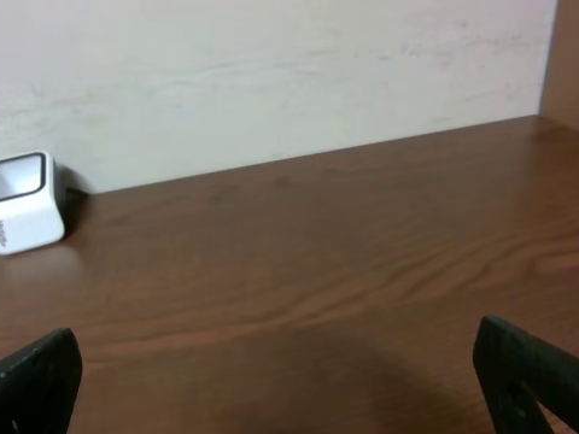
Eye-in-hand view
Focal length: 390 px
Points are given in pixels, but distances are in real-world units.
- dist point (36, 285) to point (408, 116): 21.3 inches
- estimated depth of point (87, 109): 20.1 inches
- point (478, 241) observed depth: 15.5 inches
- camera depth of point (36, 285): 15.7 inches
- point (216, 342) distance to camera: 12.4 inches
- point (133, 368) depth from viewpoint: 11.8 inches
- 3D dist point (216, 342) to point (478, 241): 10.5 inches
